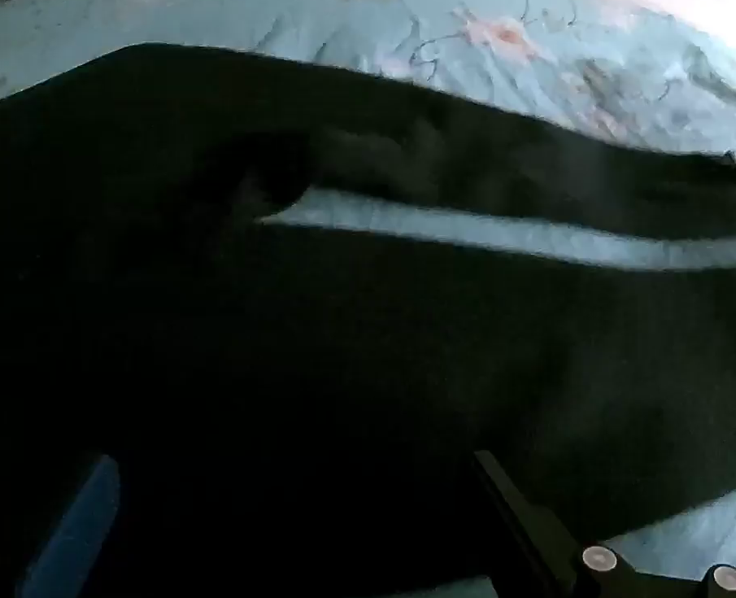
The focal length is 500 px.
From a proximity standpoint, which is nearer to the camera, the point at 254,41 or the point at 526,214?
the point at 526,214

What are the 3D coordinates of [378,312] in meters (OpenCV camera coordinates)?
(0.004, 0.005, 0.193)

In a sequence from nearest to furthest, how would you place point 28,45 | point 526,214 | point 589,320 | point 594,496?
1. point 594,496
2. point 589,320
3. point 526,214
4. point 28,45

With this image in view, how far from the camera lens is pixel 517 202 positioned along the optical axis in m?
0.266

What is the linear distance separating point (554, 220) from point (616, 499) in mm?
155

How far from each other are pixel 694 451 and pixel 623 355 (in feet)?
0.173

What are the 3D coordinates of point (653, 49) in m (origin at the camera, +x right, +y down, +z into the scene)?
(0.425, -0.355, 0.574)

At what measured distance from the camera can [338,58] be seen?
17.63 inches

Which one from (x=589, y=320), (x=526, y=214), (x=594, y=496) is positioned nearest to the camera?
(x=594, y=496)

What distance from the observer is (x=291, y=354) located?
0.580 feet

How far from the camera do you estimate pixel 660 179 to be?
0.314 metres

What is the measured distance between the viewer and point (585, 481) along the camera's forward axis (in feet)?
0.523

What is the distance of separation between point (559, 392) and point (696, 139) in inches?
15.43

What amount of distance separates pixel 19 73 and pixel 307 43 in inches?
12.38

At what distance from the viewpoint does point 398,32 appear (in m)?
0.495

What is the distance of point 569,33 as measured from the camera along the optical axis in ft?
1.829

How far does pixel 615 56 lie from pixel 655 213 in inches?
15.55

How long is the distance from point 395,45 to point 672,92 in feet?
1.111

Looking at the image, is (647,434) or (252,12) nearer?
(647,434)

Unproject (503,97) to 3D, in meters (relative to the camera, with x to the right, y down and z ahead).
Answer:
(0.128, -0.183, 0.424)

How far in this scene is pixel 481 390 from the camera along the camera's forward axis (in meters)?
0.178

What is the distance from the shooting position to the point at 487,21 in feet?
1.775
